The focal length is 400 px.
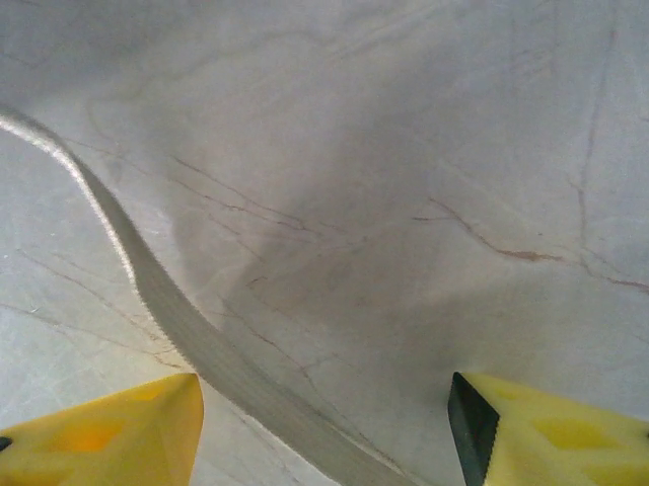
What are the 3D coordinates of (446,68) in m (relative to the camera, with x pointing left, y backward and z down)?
(-0.023, -0.072, -0.032)

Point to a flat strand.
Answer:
[172, 313]

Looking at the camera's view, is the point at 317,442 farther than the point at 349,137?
Yes

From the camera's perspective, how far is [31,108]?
85 mm

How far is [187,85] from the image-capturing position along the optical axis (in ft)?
0.26

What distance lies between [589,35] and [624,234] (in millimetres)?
38

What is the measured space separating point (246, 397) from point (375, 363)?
34 mm

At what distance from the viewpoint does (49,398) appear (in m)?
0.11

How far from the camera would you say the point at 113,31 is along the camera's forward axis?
77 millimetres

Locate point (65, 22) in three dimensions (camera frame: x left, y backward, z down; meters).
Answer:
(0.050, -0.078, -0.044)

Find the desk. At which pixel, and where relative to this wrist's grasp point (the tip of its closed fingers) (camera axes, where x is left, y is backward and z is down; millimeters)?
(426, 152), offset (-19, 15, -53)

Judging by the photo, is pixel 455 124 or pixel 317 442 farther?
pixel 317 442

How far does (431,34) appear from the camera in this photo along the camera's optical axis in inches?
2.78

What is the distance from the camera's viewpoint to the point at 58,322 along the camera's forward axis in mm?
103

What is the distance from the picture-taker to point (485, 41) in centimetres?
7.0

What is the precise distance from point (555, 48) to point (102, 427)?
4.13 inches

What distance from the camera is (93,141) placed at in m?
0.09

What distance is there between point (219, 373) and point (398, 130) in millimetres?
71
